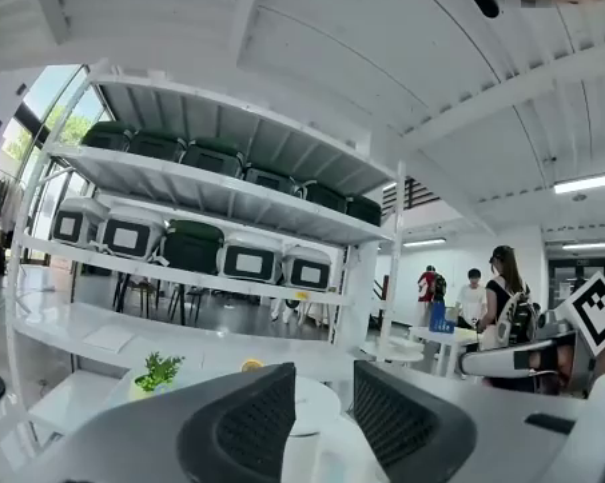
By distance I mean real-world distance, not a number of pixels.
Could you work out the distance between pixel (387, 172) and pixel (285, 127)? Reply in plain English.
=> Taking depth into account, pixel (387, 172) and pixel (285, 127) are 71cm apart.
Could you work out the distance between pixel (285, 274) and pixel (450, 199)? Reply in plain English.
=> Taking depth into account, pixel (285, 274) and pixel (450, 199) are 288cm apart.
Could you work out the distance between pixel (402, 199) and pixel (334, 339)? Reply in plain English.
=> Taking depth into account, pixel (402, 199) and pixel (334, 339) are 125cm apart.
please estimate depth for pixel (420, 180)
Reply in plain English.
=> In this image, the depth of pixel (420, 180) is roughly 242cm.
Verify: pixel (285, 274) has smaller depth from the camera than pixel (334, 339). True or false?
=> true
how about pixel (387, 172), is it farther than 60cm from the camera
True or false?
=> true
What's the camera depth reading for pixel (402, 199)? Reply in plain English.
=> The estimated depth of pixel (402, 199) from the camera is 124cm.
